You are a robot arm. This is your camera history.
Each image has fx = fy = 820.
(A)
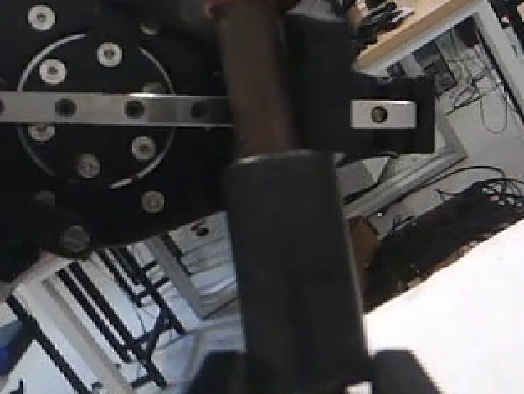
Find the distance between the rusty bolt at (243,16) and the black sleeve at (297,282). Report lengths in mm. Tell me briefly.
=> Close to 44 millimetres.
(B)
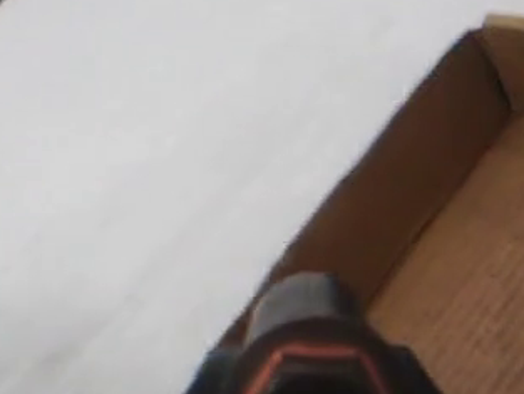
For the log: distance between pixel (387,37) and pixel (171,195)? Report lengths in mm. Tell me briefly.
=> Roughly 119 millimetres in a straight line.
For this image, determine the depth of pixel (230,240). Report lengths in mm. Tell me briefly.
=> It's roughly 331 millimetres from the lens.
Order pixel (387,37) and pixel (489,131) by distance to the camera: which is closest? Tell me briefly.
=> Pixel (489,131) is closer to the camera.
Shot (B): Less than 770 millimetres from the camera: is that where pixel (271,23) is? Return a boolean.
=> True
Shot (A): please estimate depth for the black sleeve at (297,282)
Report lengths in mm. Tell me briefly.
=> That's 114 millimetres.
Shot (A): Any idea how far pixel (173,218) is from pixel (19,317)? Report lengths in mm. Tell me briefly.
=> ~2552 millimetres
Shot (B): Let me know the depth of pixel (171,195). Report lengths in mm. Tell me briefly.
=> Around 374 millimetres.
